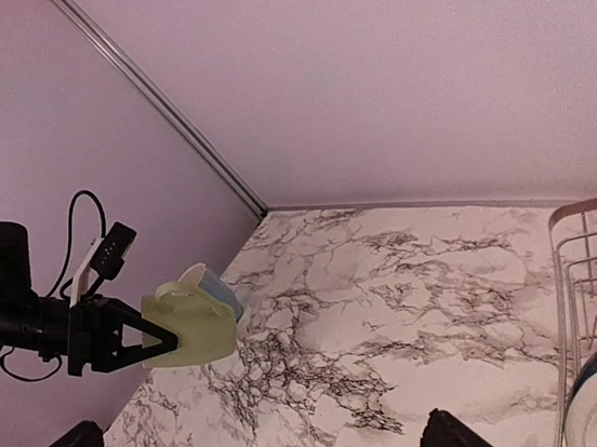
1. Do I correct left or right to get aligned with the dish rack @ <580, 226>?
right
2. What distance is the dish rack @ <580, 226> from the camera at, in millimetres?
318 millimetres
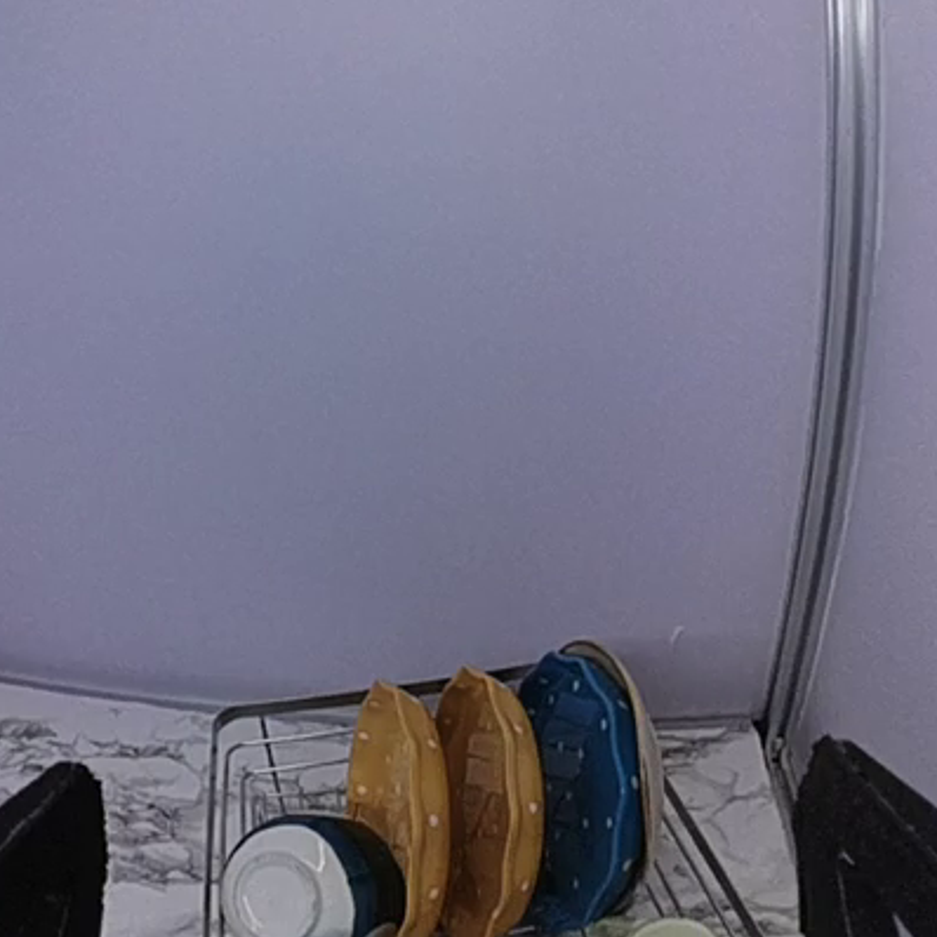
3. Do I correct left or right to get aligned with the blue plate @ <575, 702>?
right
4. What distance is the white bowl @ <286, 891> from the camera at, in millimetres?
406 millimetres
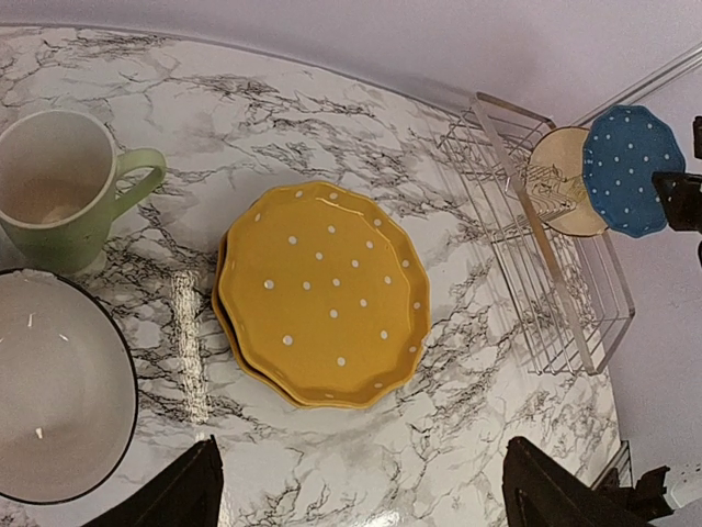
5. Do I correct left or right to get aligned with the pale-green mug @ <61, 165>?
left
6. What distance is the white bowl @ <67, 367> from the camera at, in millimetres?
198 millimetres
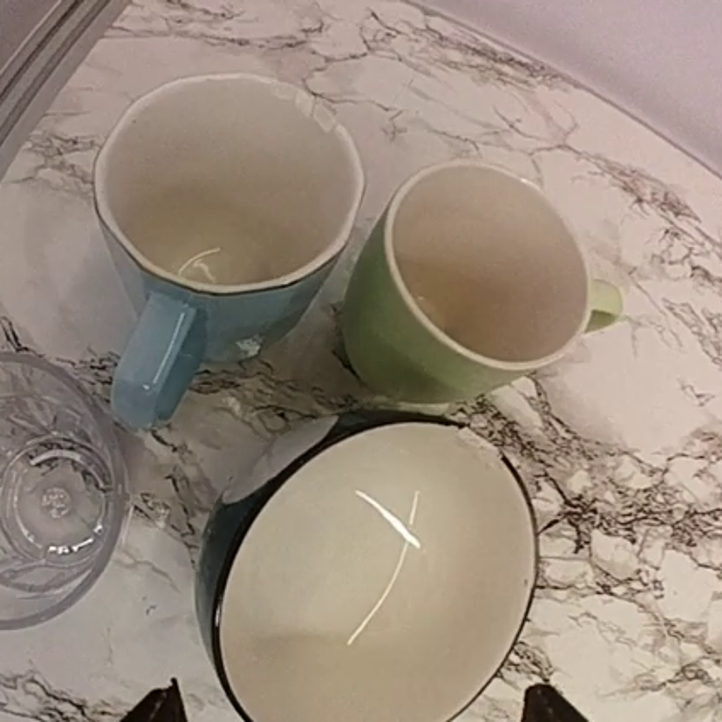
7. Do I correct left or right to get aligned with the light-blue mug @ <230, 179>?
left
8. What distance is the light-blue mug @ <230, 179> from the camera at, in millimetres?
207 millimetres
